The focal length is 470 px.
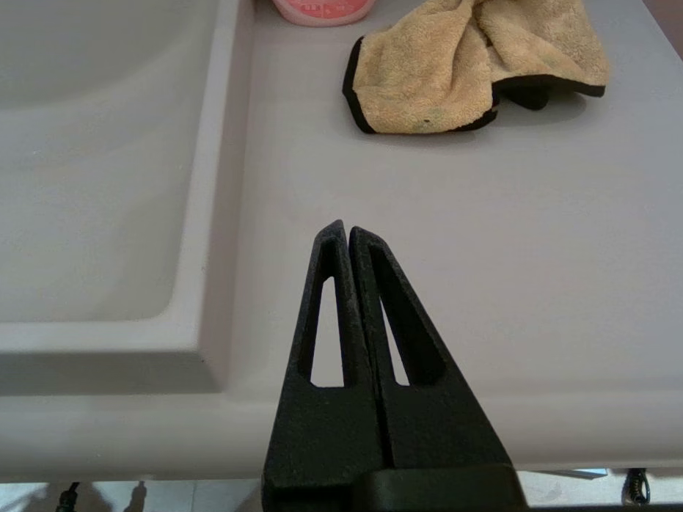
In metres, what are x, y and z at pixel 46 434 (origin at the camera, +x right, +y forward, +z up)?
(-0.143, 0.218, -0.086)

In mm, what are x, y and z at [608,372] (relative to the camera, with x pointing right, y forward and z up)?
(137, 247, -60)

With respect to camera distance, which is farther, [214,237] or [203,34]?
[203,34]

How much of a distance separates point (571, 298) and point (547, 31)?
7.48 inches

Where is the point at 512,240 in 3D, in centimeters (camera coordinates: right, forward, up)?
(10.3, 29.1, 0.9)

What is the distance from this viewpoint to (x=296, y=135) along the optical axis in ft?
1.111

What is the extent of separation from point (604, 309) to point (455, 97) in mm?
164

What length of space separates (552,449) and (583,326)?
0.229 ft

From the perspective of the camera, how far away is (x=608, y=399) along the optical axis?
0.779 feet

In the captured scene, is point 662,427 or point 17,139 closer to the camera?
point 662,427

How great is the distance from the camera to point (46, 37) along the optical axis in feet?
1.266

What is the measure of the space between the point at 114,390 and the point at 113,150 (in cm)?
22.7

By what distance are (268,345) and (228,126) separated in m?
0.135

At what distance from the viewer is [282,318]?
26.1 cm

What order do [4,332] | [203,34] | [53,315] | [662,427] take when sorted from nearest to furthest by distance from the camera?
[4,332], [662,427], [53,315], [203,34]

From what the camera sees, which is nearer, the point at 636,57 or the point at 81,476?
the point at 81,476

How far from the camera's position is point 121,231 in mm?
324

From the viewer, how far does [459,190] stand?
1.022 ft

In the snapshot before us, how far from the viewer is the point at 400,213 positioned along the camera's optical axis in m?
0.302

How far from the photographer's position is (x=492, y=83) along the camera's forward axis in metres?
0.325

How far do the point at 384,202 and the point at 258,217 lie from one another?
0.267ft

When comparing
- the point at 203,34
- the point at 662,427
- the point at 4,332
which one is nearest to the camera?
the point at 4,332

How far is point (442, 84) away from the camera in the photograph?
1.076 feet
